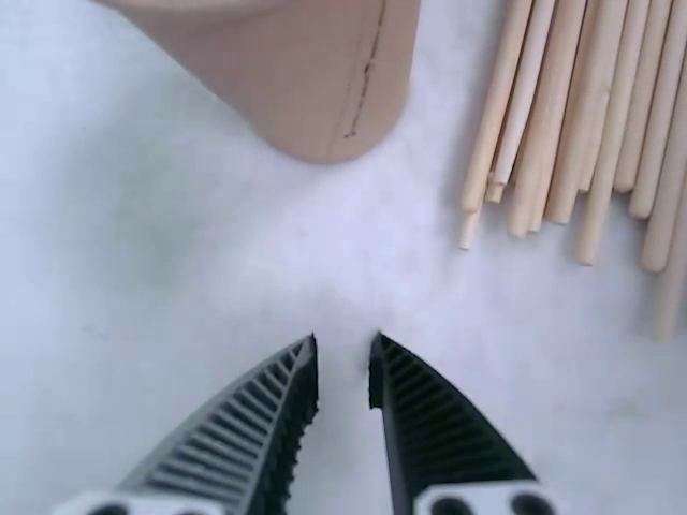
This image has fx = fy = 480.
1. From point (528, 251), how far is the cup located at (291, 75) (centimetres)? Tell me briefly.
8.7 centimeters
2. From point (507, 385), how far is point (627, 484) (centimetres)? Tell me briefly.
3.9 centimeters
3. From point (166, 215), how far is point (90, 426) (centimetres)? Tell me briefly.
7.3 centimeters
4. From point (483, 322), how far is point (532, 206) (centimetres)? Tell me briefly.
3.6 centimeters
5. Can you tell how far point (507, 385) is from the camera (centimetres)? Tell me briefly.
Somewhere near 13.9 centimeters.
